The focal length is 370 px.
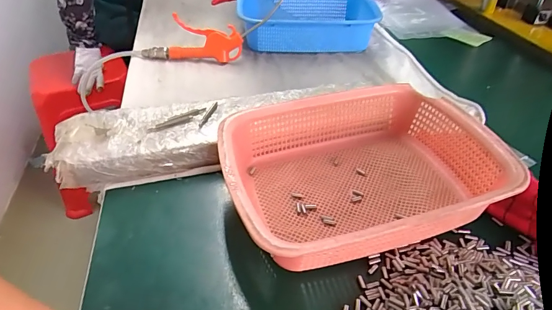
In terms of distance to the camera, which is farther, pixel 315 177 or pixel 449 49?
pixel 449 49

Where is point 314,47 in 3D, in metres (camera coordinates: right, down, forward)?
(0.078, -0.216, 0.739)

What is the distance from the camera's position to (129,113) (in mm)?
497

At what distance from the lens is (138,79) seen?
0.67m

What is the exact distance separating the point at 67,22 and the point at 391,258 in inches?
43.54

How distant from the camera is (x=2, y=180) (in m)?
1.51

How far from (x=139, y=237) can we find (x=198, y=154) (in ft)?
0.41

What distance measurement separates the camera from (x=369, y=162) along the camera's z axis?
19.02 inches

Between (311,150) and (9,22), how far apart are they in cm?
142.5

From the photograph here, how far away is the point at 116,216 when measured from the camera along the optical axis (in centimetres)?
41.2

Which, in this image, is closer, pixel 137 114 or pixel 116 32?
pixel 137 114

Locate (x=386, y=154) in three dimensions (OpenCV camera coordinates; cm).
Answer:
(14.7, 0.0, 49.1)

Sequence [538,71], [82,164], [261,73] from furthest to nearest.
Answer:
[538,71] → [261,73] → [82,164]

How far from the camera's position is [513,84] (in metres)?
0.76

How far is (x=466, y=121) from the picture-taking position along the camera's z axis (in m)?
0.44

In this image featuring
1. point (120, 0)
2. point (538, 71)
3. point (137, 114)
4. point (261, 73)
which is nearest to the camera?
point (137, 114)

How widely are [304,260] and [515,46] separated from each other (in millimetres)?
728

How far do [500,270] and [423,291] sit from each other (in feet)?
0.27

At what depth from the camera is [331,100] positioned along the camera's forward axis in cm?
47.9

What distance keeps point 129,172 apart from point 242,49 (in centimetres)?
38.6

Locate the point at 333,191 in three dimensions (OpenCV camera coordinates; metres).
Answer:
(0.070, 0.045, 0.449)

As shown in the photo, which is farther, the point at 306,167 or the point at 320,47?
the point at 320,47

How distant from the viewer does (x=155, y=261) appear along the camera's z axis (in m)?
0.37
